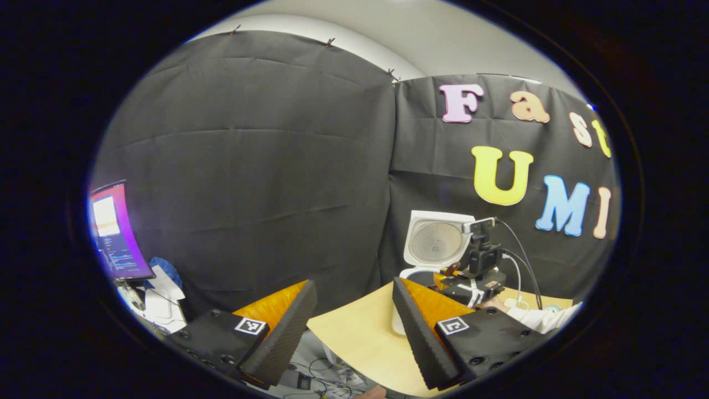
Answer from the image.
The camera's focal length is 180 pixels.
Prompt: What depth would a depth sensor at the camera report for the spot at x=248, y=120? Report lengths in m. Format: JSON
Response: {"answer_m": 0.558}

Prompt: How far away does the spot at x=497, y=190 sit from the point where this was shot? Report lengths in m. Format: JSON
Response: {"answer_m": 0.730}

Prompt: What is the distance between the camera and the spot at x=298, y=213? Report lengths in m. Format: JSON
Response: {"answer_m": 0.794}

